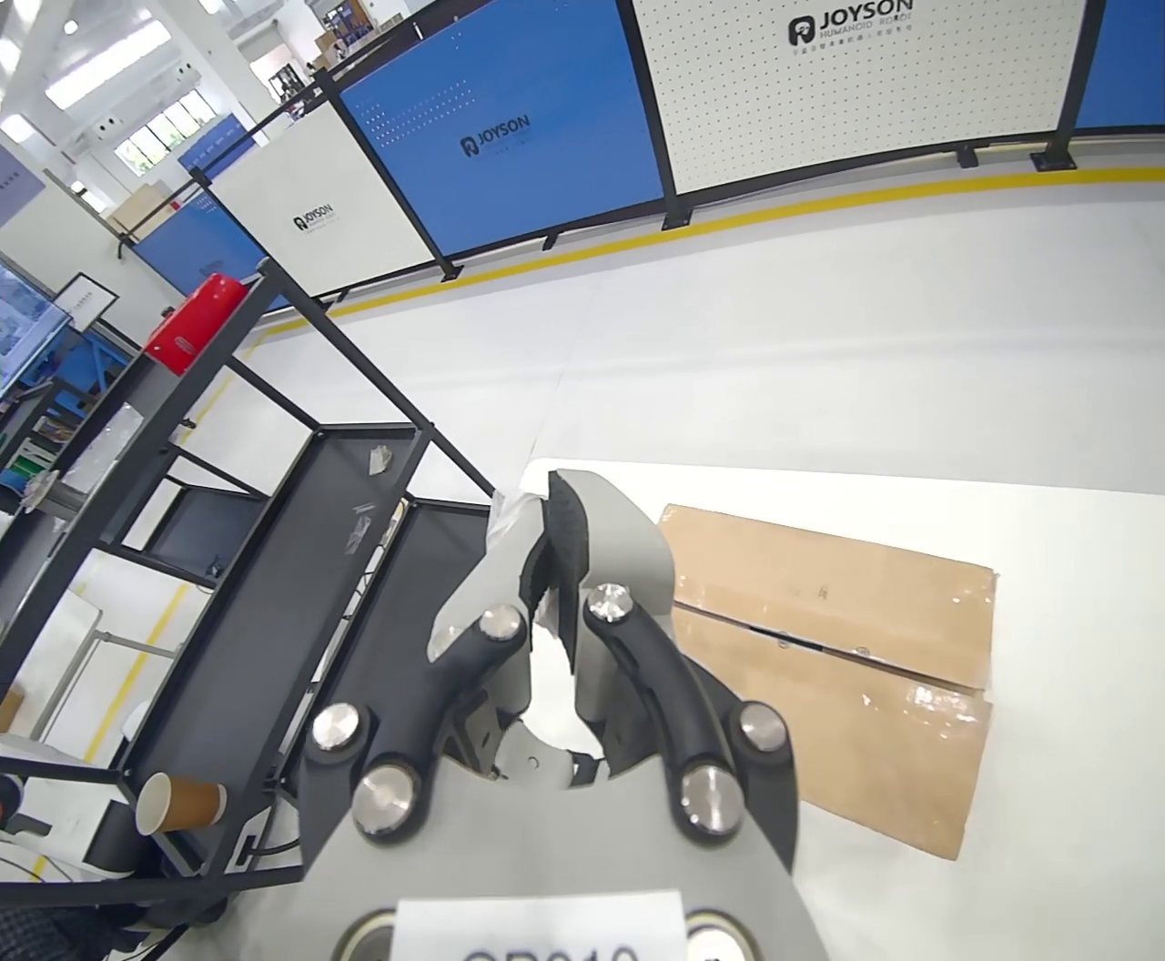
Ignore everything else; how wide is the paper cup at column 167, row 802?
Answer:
~6.8 cm.
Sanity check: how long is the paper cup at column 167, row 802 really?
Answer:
~11.8 cm.
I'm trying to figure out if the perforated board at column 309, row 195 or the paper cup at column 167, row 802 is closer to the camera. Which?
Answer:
The paper cup.
